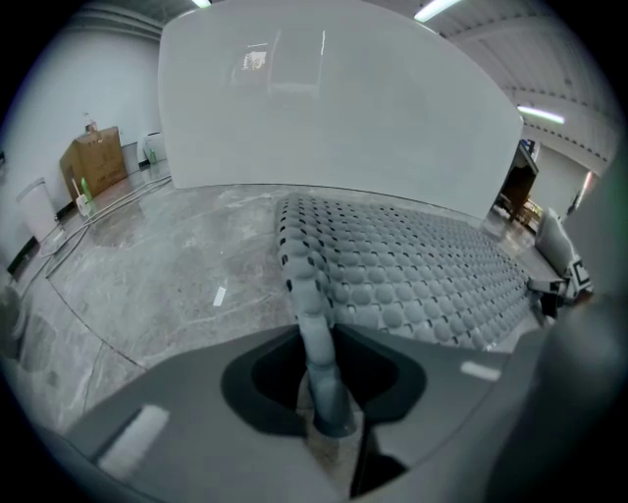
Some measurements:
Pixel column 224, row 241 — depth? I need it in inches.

Looks like 7.1 in.

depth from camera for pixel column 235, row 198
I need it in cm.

About 28.9 cm.

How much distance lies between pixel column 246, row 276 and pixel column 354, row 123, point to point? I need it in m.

Roughly 0.408 m in a straight line.

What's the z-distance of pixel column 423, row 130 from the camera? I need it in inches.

Maybe 11.4 in.

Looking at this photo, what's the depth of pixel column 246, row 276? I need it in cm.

Roughly 14.3 cm from the viewpoint.

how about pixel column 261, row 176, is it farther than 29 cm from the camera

yes

